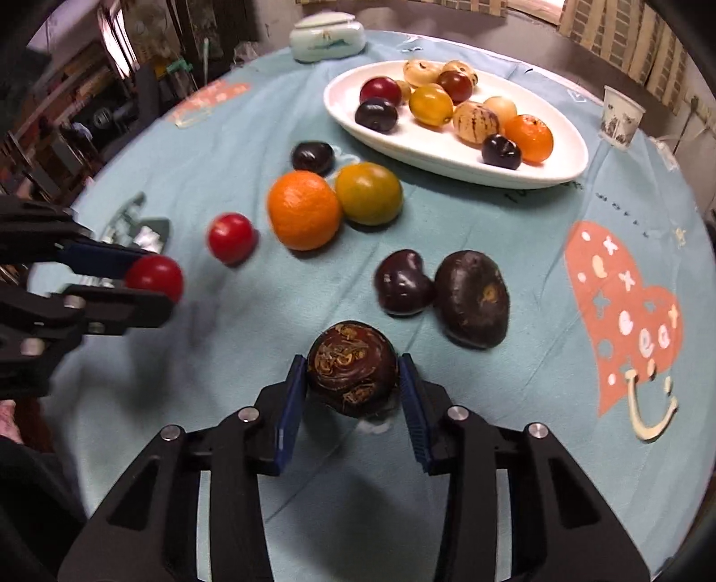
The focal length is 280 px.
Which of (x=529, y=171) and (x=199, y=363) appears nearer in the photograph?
(x=199, y=363)

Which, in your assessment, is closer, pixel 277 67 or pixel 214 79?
pixel 277 67

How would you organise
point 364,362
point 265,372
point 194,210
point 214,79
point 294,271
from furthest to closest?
point 214,79, point 194,210, point 294,271, point 265,372, point 364,362

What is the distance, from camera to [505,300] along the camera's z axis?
0.119 metres

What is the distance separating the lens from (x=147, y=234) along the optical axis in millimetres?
187

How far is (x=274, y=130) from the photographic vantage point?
0.230 m

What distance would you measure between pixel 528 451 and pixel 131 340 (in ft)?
0.735

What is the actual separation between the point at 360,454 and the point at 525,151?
0.240 m

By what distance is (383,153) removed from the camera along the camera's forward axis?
177 millimetres

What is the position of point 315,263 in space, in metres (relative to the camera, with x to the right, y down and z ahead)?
(-0.023, -0.017, 0.160)

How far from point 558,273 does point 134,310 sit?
225 millimetres

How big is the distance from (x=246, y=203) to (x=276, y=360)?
121mm

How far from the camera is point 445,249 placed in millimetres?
154

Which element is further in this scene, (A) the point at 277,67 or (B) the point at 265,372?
(A) the point at 277,67

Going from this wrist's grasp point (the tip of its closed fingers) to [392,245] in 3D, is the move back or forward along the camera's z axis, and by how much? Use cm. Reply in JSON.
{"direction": "forward", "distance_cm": 3.0}

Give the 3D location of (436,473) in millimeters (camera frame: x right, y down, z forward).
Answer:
(24, 52, 65)

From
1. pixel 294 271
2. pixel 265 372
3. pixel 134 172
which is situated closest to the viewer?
pixel 265 372

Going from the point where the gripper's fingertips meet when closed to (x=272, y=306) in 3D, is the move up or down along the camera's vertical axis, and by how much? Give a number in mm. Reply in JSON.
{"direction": "up", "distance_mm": 29}

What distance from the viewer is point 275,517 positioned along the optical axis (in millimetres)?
97

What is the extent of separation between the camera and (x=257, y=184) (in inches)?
7.66

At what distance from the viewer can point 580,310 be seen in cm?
12.7

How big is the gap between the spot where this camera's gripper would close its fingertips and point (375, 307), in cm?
3.4

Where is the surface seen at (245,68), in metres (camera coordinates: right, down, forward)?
(-0.206, -0.420, 0.358)

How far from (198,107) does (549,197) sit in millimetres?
464

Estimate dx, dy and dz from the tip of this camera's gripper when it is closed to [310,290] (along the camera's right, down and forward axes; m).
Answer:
(-0.026, -0.038, 0.023)

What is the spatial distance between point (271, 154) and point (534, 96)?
302 mm

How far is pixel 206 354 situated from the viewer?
13.8cm
